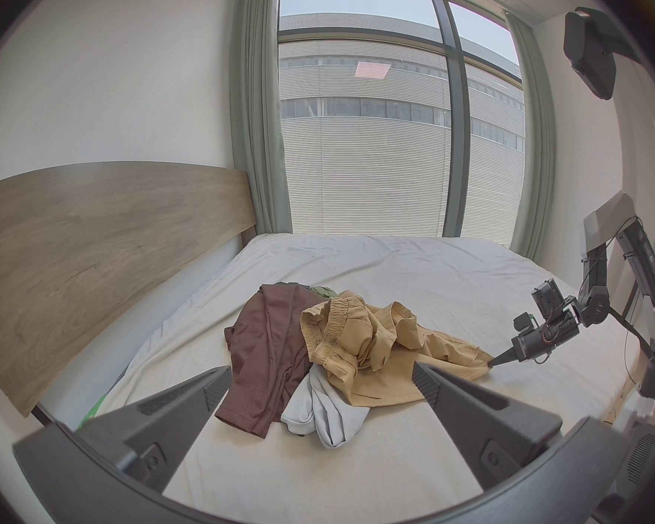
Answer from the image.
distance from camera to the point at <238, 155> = 117.0 centimetres
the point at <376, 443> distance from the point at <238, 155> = 156.2 centimetres
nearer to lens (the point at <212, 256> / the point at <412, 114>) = The point at <212, 256>
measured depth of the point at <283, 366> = 33.9 centimetres
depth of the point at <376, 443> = 22.5 centimetres
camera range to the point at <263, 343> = 37.8 centimetres
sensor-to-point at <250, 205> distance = 126.5 centimetres
